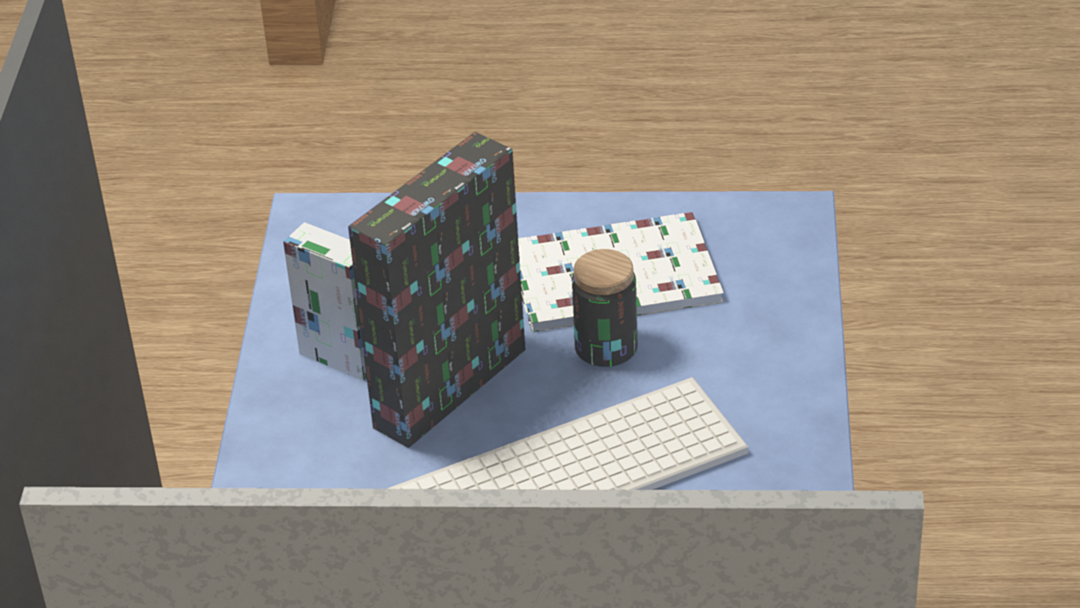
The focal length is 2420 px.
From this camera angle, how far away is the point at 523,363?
111.02 inches

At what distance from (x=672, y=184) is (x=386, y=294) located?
6.457 ft

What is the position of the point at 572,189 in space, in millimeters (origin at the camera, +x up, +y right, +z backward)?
(213, 61, -4492)

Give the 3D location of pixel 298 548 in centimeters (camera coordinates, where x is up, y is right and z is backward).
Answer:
(-20.1, -19.8, -198.8)

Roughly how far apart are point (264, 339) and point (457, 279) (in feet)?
1.07

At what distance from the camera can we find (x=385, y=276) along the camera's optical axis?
2.56 metres

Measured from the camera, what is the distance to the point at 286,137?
4653 millimetres

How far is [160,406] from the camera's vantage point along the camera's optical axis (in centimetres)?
409.2

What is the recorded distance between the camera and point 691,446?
8.803 ft

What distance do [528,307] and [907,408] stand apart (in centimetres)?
130.5

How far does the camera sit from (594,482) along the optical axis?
264.7 centimetres

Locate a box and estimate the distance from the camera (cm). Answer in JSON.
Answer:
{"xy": [439, 287], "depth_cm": 263.9}

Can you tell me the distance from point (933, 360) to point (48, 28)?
1.80 metres

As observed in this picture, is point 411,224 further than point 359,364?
No

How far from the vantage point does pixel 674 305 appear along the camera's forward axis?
9.441 feet

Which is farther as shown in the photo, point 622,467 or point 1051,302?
point 1051,302

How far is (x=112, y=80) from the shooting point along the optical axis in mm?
4824

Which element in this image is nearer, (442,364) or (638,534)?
(638,534)
